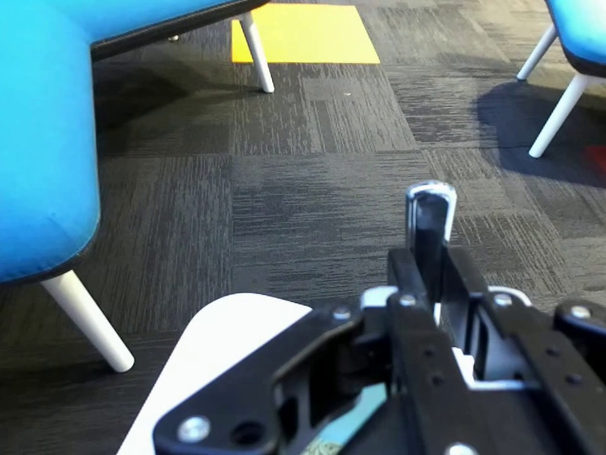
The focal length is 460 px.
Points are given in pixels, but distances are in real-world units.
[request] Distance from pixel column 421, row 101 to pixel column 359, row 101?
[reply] Measured in 3D, the distance from pixel column 359, row 101 to pixel column 421, row 101 is 0.8 ft.
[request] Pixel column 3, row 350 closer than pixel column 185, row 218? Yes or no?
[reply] Yes.
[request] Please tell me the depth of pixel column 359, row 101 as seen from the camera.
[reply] Seen from the camera, pixel column 359, row 101 lies at a depth of 5.8 ft.
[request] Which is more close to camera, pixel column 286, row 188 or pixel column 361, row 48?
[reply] In this photo, of pixel column 286, row 188 and pixel column 361, row 48, the one closer to the camera is pixel column 286, row 188.
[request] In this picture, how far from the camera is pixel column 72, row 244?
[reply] The distance between the lens and pixel column 72, row 244 is 2.3 ft.
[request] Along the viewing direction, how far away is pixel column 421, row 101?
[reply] Pixel column 421, row 101 sits 5.9 ft from the camera.
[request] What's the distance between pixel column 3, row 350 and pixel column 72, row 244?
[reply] In the real scene, pixel column 3, row 350 and pixel column 72, row 244 are separated by 1.7 ft, point to point.
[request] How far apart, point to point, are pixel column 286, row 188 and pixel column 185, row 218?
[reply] The 3D distance between pixel column 286, row 188 and pixel column 185, row 218 comes to 1.0 ft.
